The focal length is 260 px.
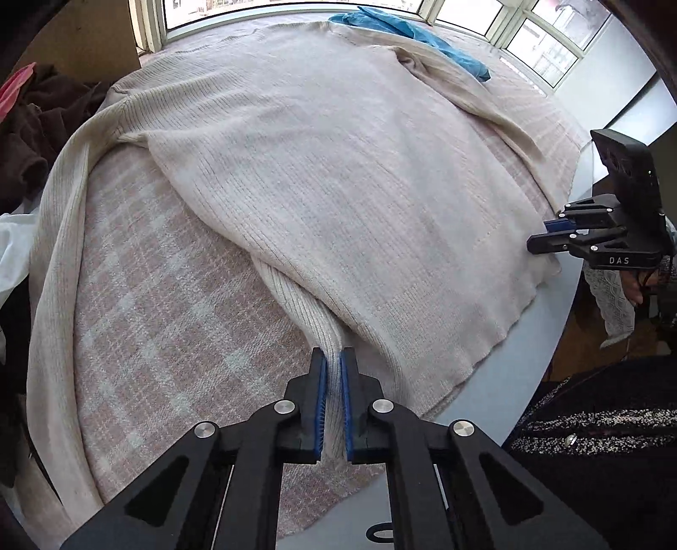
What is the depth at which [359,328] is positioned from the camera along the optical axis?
11.7cm

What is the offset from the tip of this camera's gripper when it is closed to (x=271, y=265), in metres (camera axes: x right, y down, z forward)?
(-0.028, -0.044, -0.016)

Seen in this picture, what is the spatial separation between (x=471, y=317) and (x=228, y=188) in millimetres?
155

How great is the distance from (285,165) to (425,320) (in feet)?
0.369

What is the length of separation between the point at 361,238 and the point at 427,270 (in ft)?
0.137

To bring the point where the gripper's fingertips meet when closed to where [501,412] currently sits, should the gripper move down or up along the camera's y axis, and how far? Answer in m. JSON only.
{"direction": "down", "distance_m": 0.047}

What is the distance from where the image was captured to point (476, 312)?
14.2cm

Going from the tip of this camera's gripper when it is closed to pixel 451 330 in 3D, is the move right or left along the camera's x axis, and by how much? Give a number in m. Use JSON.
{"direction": "right", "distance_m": 0.068}

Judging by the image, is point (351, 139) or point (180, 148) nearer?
point (180, 148)

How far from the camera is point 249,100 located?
128mm

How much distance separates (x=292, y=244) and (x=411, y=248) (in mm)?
64

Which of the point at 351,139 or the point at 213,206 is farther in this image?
the point at 351,139

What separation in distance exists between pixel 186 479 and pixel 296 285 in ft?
0.294

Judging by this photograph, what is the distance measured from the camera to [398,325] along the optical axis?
0.128m

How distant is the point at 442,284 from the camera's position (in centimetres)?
14.0

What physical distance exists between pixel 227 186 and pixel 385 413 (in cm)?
12.1

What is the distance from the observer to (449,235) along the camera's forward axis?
146 millimetres

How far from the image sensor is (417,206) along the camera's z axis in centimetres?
14.2

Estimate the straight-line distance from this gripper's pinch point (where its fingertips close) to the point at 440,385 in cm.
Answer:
6.4

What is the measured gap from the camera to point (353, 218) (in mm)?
132

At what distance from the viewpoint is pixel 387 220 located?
5.35 inches

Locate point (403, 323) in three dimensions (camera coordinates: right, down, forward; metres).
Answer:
(0.035, 0.019, 0.129)

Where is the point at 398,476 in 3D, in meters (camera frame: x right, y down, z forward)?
(0.015, 0.043, 0.046)

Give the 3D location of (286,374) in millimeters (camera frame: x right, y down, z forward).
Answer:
(-23, 43, 119)
